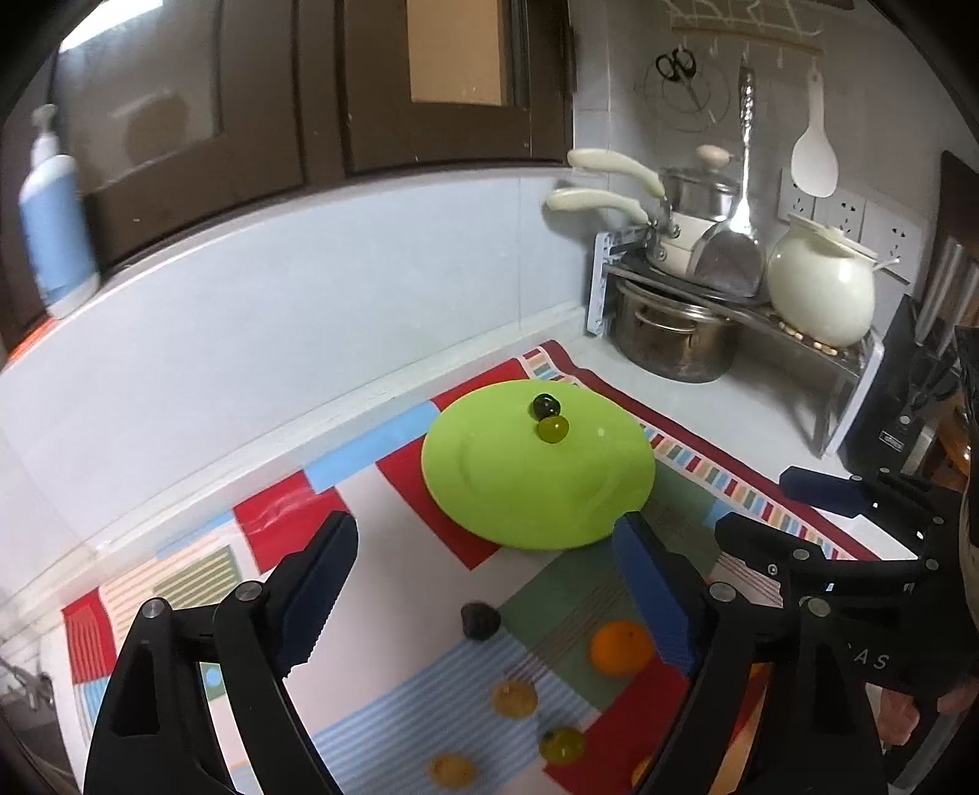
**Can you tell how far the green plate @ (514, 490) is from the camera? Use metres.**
roughly 0.333 metres

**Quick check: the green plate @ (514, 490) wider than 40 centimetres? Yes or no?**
no

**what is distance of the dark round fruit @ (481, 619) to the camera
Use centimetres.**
roughly 22.4 centimetres

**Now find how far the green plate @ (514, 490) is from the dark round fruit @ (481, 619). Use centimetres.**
roughly 13.2 centimetres

